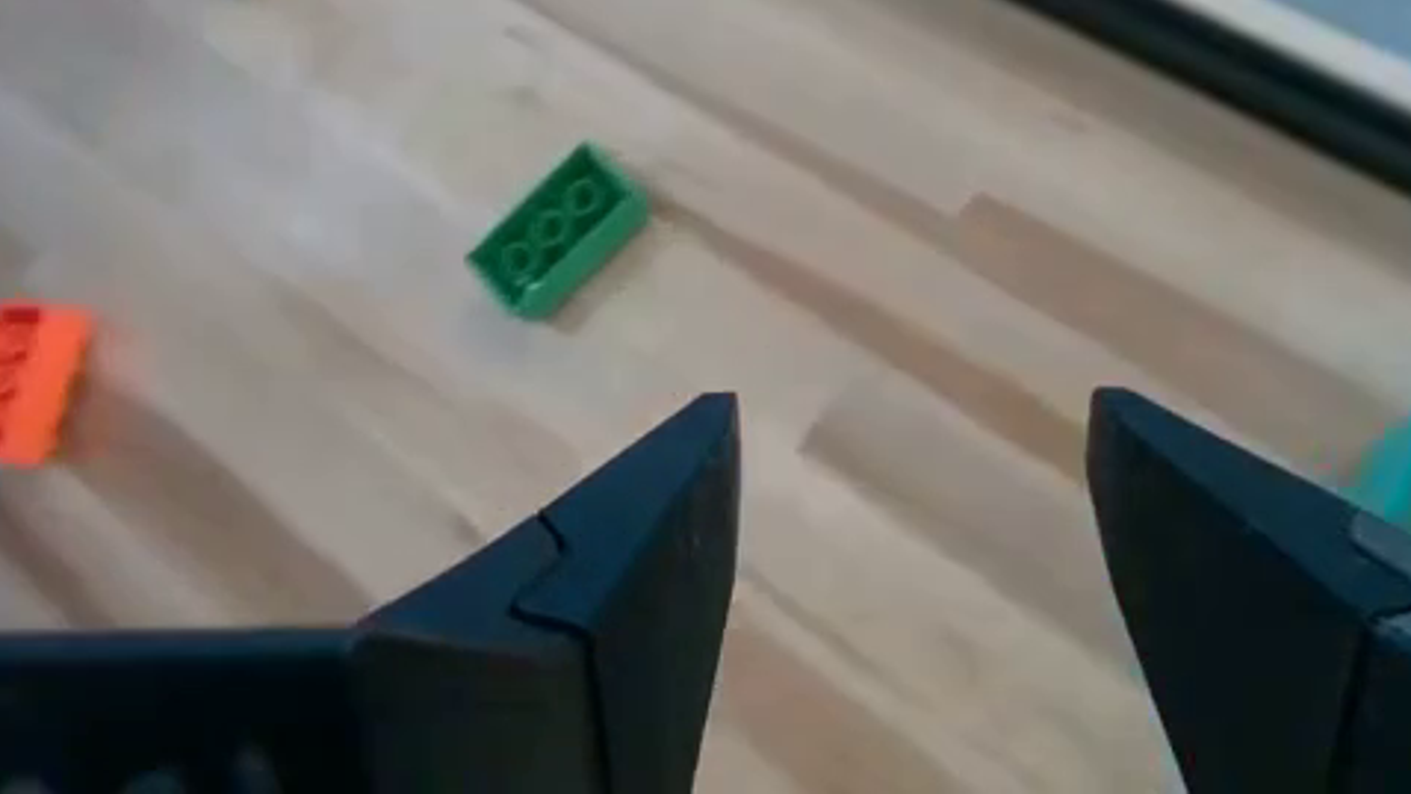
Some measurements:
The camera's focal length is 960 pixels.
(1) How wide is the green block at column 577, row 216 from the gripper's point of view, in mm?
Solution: Just about 39 millimetres.
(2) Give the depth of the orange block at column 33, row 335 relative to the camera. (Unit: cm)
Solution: Approximately 38.7 centimetres.
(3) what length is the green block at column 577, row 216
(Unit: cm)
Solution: I'd put the green block at column 577, row 216 at 6.6 centimetres.
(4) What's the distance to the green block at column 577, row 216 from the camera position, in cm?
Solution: About 36.3 centimetres.
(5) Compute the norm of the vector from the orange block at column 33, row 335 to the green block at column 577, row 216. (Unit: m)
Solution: Somewhere around 0.237 metres.
